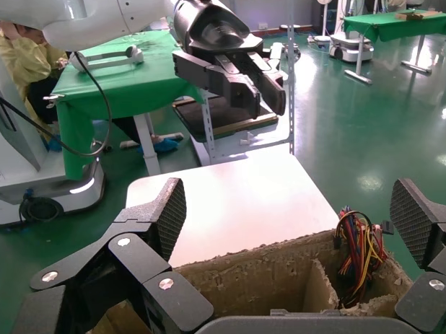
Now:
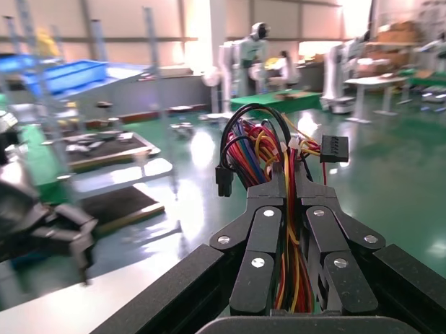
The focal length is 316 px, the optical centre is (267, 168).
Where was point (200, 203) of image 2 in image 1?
[304, 123]
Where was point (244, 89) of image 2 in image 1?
[360, 7]
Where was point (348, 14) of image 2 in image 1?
out of view
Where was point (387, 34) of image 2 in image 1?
out of view
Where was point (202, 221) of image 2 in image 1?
[305, 139]
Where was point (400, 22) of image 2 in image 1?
out of view
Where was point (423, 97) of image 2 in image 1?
out of view
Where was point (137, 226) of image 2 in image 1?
[251, 132]
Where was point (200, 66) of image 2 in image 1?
out of view
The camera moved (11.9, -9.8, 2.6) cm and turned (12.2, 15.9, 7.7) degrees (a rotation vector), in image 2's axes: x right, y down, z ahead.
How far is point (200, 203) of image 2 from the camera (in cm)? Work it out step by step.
Match in image 1: (304, 123)
Lens distortion: small
Without the rotation = (304, 123) rotated by (-12.2, -15.9, -7.7) degrees = (214, 192)
Disparity in x = 214 - 200 = 14 px
Pixels from centre = 214 - 267 = -53 px
Depth = (focal length * move right - pixels from centre * move ahead) / disparity = (316 * 11.9 - (-53) * 2.6) / 14 = (3760.4 - (-137.8)) / 14 = 3898.2 / 14 = 278.4 cm
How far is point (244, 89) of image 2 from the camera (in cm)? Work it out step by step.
Match in image 1: (360, 7)
Lens distortion: small
Without the rotation = (360, 7) rotated by (-12.2, -15.9, -7.7) degrees = (251, 84)
Disparity in x = 251 - 244 = 7 px, too small to triangulate
Depth by eye ~ 509.8 cm
